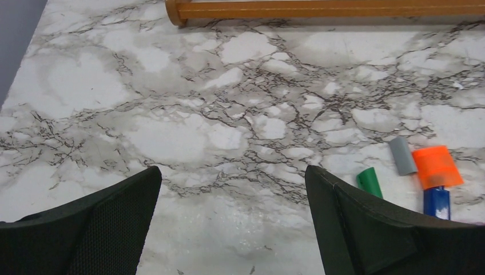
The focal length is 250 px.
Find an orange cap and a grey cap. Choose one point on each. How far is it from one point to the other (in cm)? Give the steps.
Orange cap: pixel (438, 174), depth ≈ 18.4 cm
Grey cap: pixel (398, 144), depth ≈ 20.1 cm
Offset across the image ≈ 3.0 cm
Depth offset = 20.1 - 18.4 = 1.7 cm
Straight-line distance = sqrt(offset across the image^2 + depth offset^2) = sqrt(3.0^2 + 1.7^2) = 3.4 cm
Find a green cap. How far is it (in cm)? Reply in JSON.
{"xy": [368, 181], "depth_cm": 19.1}
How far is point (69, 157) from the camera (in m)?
0.236
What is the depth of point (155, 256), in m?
0.195
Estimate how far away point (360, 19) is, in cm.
26.1
